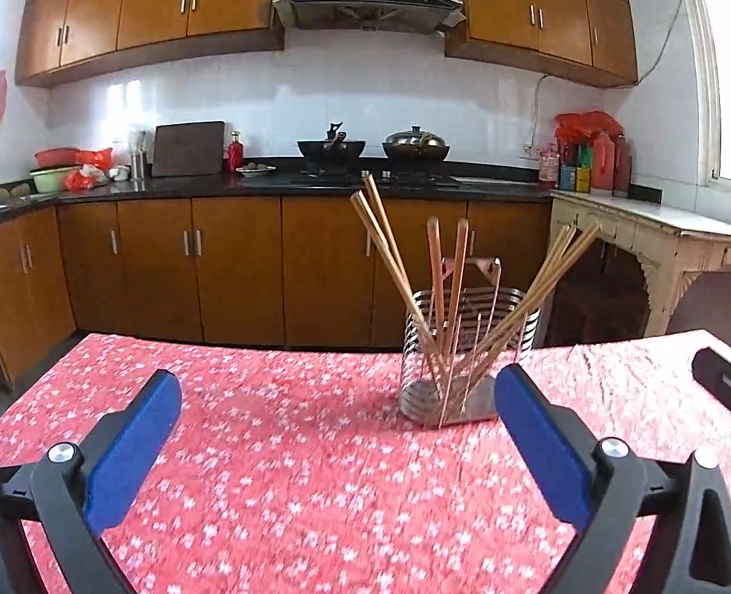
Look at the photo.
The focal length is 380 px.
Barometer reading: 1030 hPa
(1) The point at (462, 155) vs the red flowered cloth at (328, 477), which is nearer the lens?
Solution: The red flowered cloth at (328, 477).
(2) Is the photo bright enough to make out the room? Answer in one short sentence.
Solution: Yes, the room is well lit, with daylight coming in at the right.
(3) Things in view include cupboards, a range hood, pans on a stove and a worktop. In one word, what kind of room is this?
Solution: Kitchen
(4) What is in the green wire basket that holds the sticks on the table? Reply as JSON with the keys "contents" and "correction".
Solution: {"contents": "long thin wooden sticks that look like chopsticks", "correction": "The basket is silver metal, not green."}
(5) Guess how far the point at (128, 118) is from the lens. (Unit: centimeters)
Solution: Roughly 171.1 centimetres.
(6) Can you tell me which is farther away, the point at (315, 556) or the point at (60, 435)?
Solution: The point at (60, 435).
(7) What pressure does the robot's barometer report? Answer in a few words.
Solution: 1030 hPa
